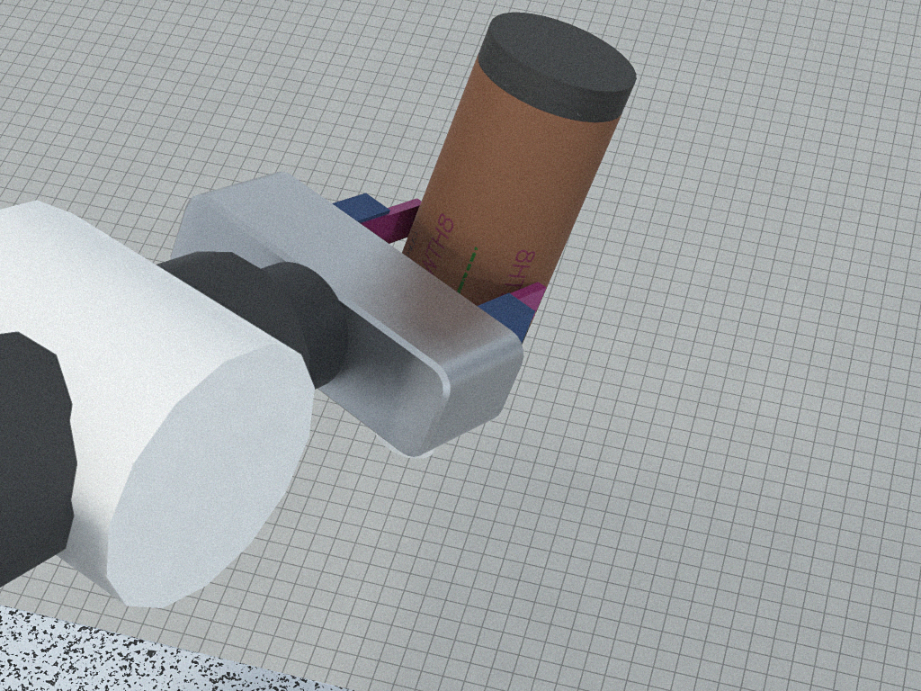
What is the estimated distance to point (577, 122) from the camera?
0.827m

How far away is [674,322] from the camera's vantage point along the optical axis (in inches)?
96.74

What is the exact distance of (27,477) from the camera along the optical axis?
63.3 centimetres

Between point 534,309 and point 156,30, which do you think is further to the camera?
point 156,30

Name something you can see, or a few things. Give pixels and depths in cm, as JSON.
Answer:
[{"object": "bottle", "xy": [518, 157], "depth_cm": 83.5}]

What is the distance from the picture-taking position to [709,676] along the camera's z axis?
2.115 m

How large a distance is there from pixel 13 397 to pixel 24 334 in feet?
0.106

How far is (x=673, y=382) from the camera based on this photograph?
7.845 feet

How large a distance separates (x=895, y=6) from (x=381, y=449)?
1091 millimetres

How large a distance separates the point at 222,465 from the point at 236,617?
4.950ft

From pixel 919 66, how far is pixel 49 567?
139.1 cm

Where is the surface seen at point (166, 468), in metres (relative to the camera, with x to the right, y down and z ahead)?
(-0.096, 0.040, 0.655)

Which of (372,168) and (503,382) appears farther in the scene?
(372,168)

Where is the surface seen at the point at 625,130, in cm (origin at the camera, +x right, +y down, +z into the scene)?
(22.3, -28.9, 269.3)

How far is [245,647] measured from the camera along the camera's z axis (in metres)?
2.137

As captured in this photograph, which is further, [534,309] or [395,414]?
[534,309]

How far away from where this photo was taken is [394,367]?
774 mm

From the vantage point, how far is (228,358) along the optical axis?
655 millimetres
